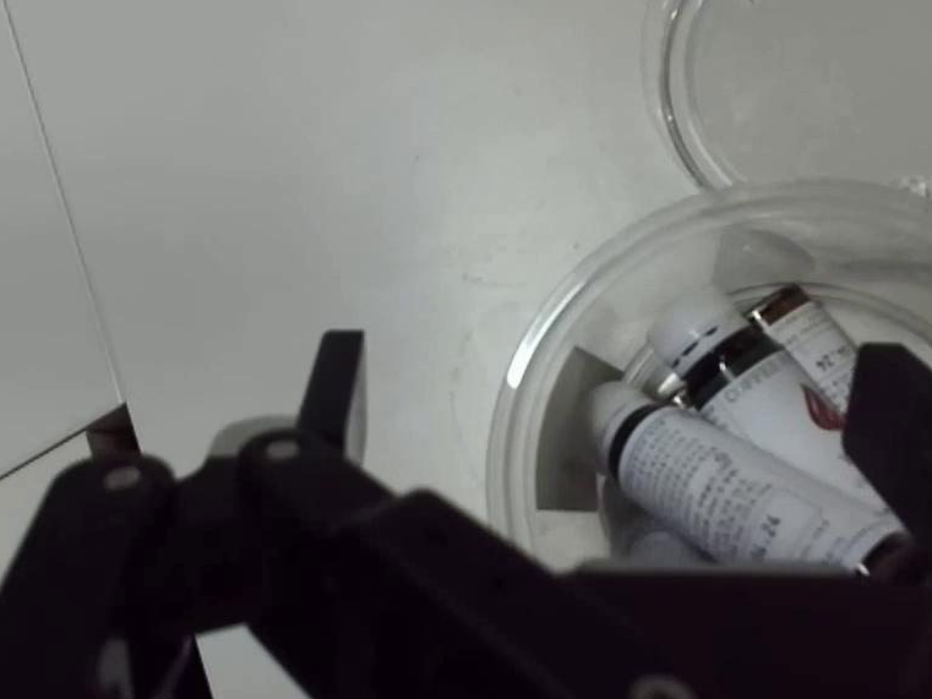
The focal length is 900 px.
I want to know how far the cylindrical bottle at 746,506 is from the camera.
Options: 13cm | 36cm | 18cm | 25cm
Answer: 18cm
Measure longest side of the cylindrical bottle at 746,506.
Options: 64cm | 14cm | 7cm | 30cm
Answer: 7cm
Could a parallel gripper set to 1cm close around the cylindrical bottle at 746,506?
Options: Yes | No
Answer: No
